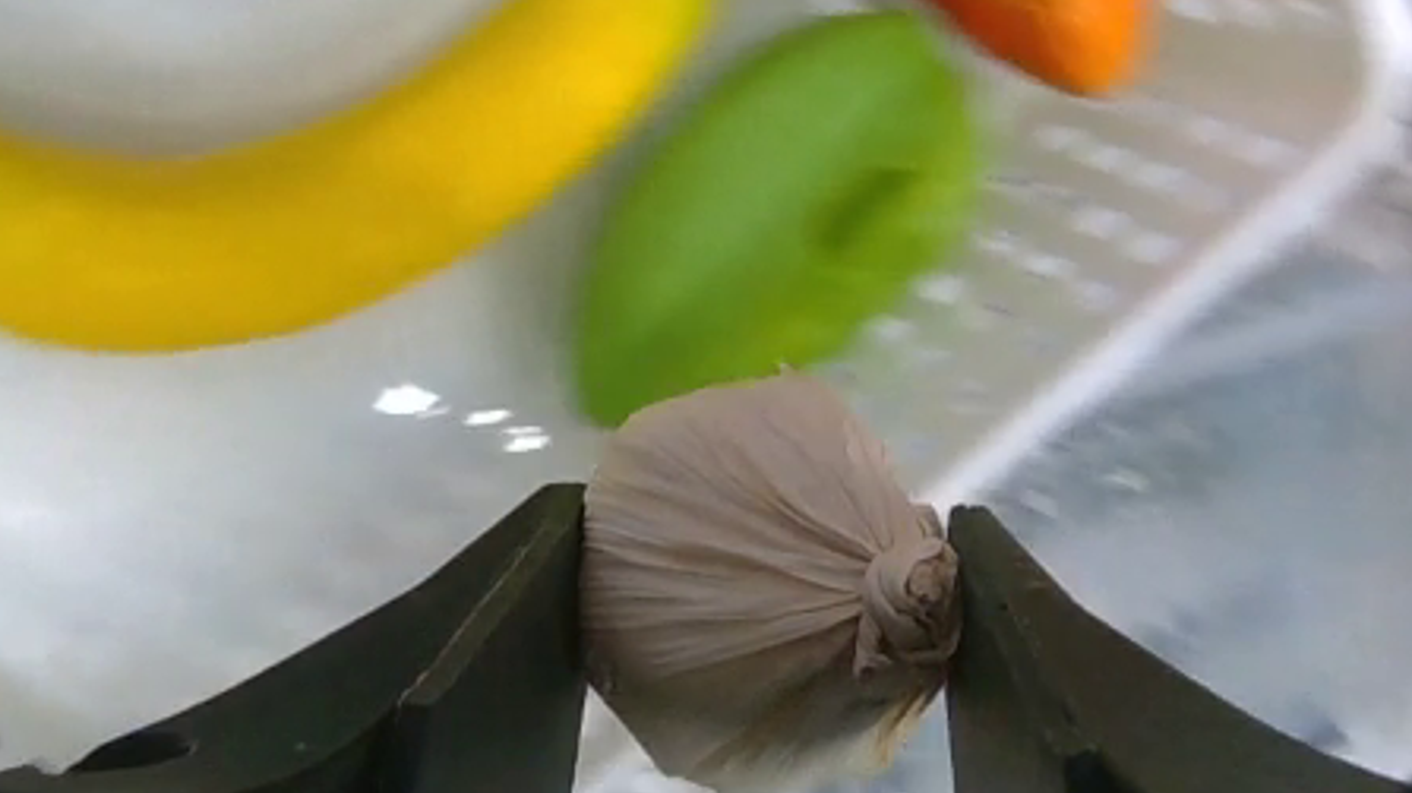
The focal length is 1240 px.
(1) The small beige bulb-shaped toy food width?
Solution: ~3.8cm.
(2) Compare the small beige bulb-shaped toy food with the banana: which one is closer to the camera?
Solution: The small beige bulb-shaped toy food.
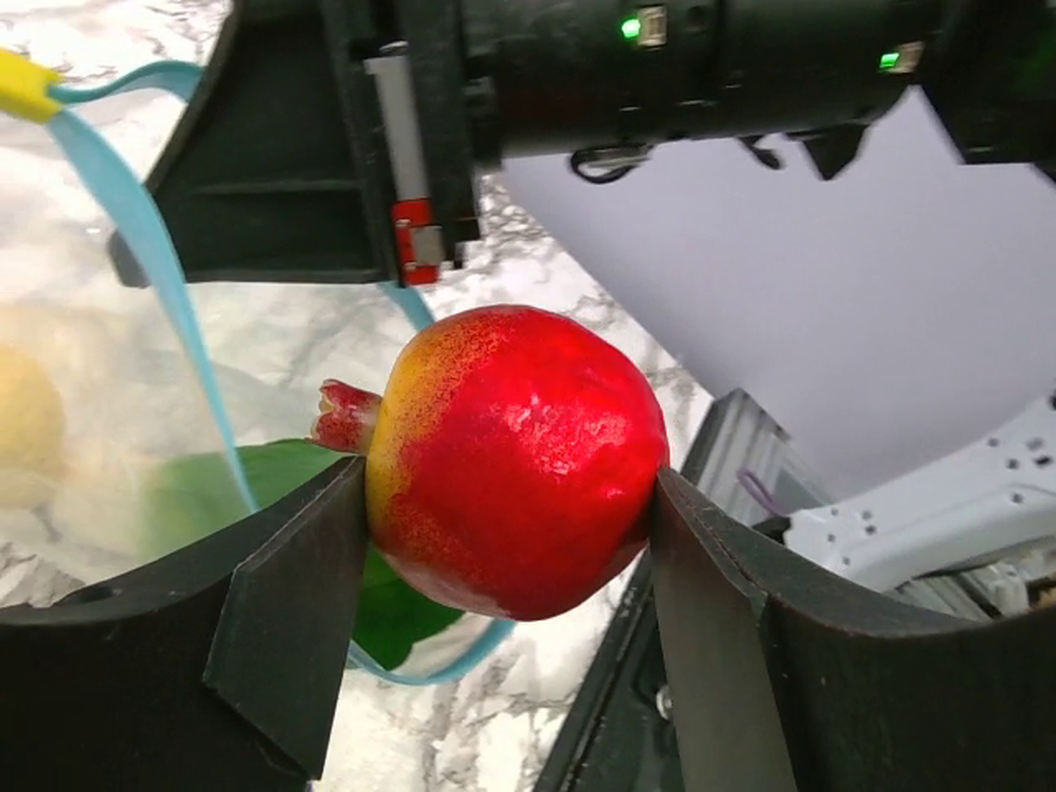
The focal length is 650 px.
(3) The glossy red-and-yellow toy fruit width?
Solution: ~6.6cm.
